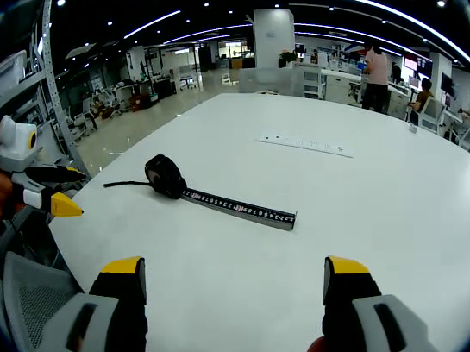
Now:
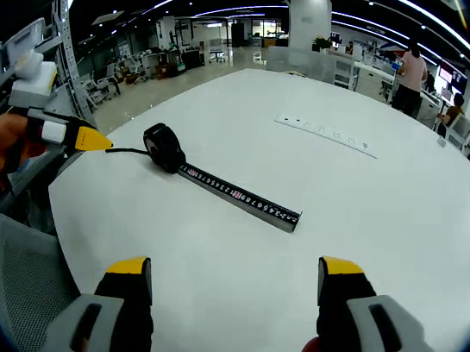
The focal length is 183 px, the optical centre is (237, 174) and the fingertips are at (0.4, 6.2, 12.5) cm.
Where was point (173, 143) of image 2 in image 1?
[175, 172]
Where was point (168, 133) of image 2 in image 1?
[169, 163]
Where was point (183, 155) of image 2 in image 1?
[184, 182]
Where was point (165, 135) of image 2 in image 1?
[166, 165]
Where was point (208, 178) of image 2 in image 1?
[211, 198]
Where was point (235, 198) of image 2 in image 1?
[237, 211]
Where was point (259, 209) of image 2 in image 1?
[260, 216]
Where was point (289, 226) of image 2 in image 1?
[287, 226]
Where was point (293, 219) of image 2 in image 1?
[290, 219]
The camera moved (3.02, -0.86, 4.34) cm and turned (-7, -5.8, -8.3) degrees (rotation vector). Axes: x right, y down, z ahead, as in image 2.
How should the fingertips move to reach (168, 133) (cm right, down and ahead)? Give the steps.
In image 1: (169, 163)
Lens distortion: small
Corrected for the turn = (169, 163) rotated by (7, 5.8, 8.3) degrees = (192, 133)
Shift in x = 192 - 168 = 24 px
Pixels from centre = 192 - 237 = -45 px
Depth = (focal length * move right - pixels from centre * move ahead) / shift = (183 * 3.02 - (-45) * 4.34) / 24 = (552.66 - (-195.3)) / 24 = 747.96 / 24 = 31.2 cm
Right of the camera ≈ -12.6 cm
Down from the camera ≈ -7.6 cm
From the fingertips = (right, down, depth) - fingertips = (-12.6, -7.6, 31.2) - (0.4, 6.2, 12.5) = (-13.0, -13.8, 18.7) cm
Is that point where the fingertips would close? no
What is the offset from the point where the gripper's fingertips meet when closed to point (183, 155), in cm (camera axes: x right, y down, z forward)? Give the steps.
In image 1: (184, 182)
Lens distortion: small
Corrected for the turn = (184, 182) rotated by (7, 5.8, 8.3) degrees = (204, 153)
Shift in x = 204 - 183 = 21 px
Pixels from centre = 204 - 237 = -33 px
Depth = (focal length * move right - pixels from centre * move ahead) / shift = (183 * 3.02 - (-33) * 4.34) / 21 = (552.66 - (-143.22)) / 21 = 695.88 / 21 = 33.1 cm
Right of the camera ≈ -10.1 cm
Down from the camera ≈ -3.6 cm
From the fingertips = (right, down, depth) - fingertips = (-10.1, -3.6, 33.1) - (0.4, 6.2, 12.5) = (-10.5, -9.8, 20.6) cm
Is that point where the fingertips would close? no
